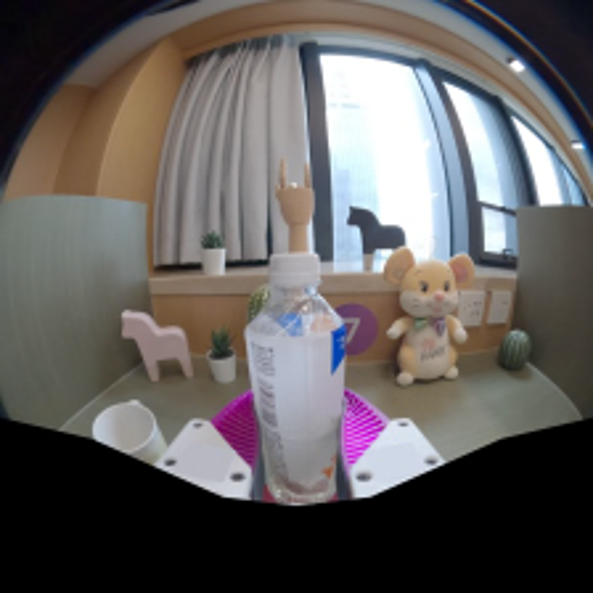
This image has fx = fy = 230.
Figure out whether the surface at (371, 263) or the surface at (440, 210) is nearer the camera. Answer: surface at (371, 263)
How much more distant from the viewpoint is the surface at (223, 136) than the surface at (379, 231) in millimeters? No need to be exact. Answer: 187
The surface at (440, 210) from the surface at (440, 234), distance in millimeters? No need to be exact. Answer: 131
